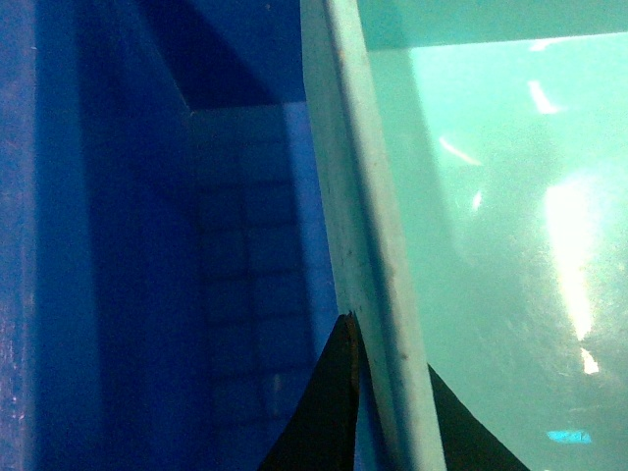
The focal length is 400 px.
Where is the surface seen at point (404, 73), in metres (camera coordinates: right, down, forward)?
(0.034, -0.071, 0.163)

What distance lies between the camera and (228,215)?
0.25m

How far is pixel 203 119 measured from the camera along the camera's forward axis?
26.0 cm

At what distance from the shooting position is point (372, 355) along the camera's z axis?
0.08m

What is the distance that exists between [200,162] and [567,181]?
201 millimetres

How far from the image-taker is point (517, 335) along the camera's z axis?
0.15m

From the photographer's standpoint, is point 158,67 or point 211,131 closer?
point 158,67

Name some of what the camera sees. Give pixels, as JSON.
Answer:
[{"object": "royal-blue crate", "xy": [147, 245]}]

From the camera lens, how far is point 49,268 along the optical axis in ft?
0.33

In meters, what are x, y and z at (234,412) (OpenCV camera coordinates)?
(-0.049, 0.093, 0.223)

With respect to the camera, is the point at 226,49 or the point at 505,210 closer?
the point at 505,210

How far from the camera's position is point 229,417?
0.22 metres

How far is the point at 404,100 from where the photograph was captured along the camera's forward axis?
0.16m

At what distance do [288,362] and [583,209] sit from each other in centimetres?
16.5

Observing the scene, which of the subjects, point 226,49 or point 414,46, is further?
point 226,49

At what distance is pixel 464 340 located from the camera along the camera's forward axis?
0.15m

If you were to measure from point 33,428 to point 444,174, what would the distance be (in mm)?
149

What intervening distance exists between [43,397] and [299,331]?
6.02 inches
